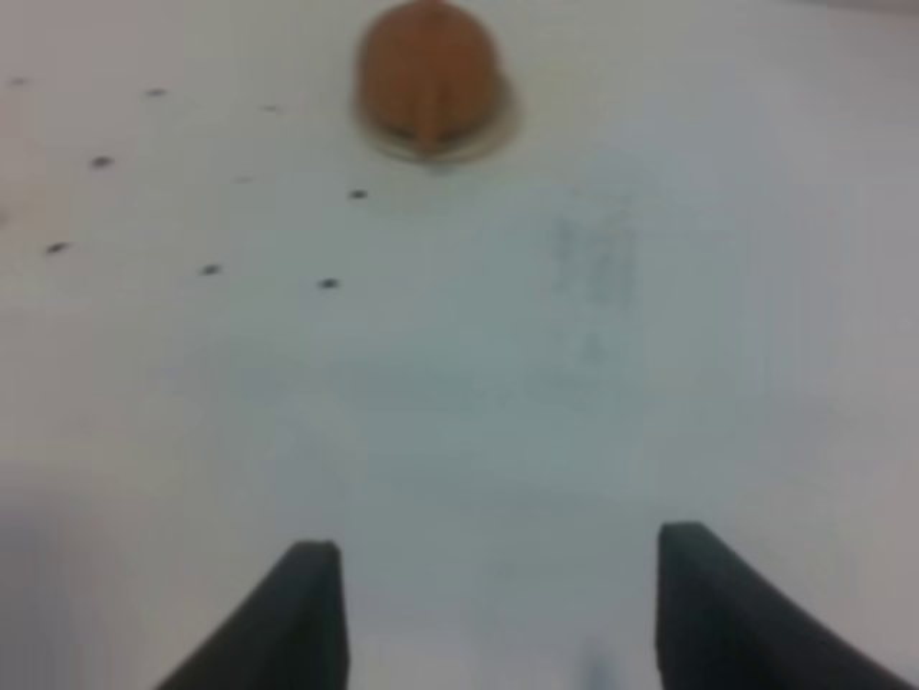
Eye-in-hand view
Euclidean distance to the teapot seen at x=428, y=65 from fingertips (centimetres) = 43
